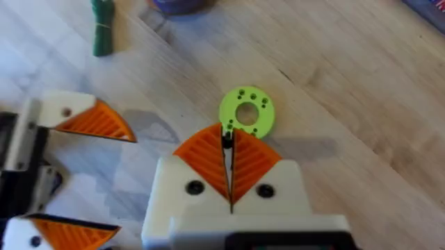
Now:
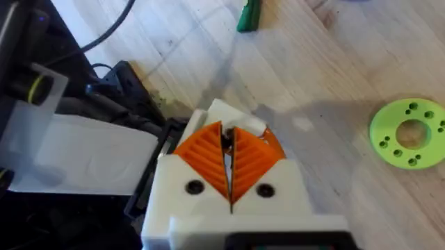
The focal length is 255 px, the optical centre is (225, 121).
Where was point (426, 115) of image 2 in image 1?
[251, 97]
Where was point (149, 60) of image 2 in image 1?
[9, 96]
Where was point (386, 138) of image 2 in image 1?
[230, 121]
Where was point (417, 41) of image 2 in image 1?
[235, 45]
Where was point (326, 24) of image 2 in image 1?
[168, 41]
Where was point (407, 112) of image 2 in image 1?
[239, 98]
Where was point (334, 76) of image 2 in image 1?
[183, 81]
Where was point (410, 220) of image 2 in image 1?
hidden
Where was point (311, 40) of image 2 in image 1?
[159, 55]
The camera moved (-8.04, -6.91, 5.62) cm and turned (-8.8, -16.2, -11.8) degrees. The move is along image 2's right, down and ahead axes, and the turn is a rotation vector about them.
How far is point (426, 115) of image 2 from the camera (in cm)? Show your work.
Same point in image 1: (251, 97)
Lens distortion: small
Without the rotation = (251, 97) rotated by (8.8, 16.2, 11.8) degrees = (339, 68)
Disparity in x = 339 - 426 = -87 px
Pixels from centre = 339 - 225 = 114 px
Depth = (focal length × move right - pixels from centre × move ahead) / disparity = (255 × (-8.04) - 114 × 5.62) / (-87) = (-2050.2 - 640.68) / (-87) = -2690.88 / (-87) = 30.9 cm
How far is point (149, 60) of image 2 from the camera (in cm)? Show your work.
Same point in image 1: (9, 96)
Lens distortion: small
Without the rotation = (9, 96) rotated by (8.8, 16.2, 11.8) degrees = (117, 31)
Disparity in x = 117 - 149 = -32 px
Pixels from centre = 117 - 225 = -108 px
Depth = (focal length × move right - pixels from centre × move ahead) / disparity = (255 × (-8.04) - (-108) × 5.62) / (-32) = (-2050.2 - (-606.96)) / (-32) = -1443.24 / (-32) = 45.1 cm
